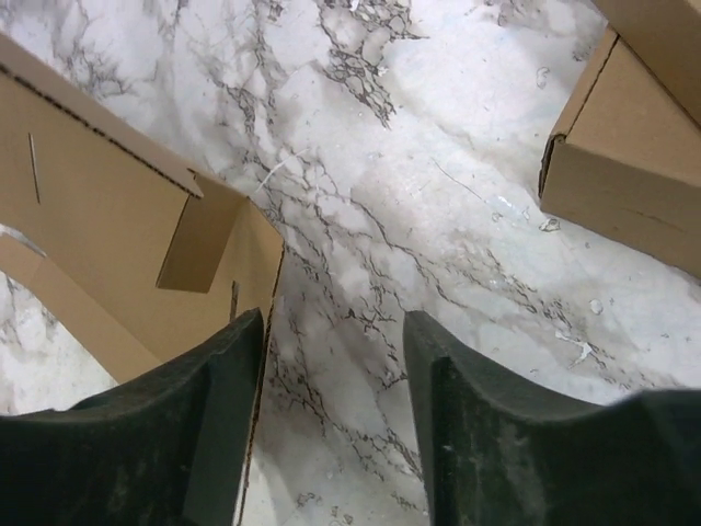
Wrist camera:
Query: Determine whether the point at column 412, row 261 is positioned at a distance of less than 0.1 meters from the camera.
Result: no
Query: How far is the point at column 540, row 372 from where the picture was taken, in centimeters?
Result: 18.9 centimeters
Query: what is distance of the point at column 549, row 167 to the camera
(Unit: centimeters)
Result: 16.8 centimeters
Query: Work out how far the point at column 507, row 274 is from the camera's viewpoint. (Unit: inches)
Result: 8.0 inches
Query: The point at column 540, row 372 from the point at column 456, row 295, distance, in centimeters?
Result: 5.0 centimeters
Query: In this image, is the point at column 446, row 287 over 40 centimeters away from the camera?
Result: no
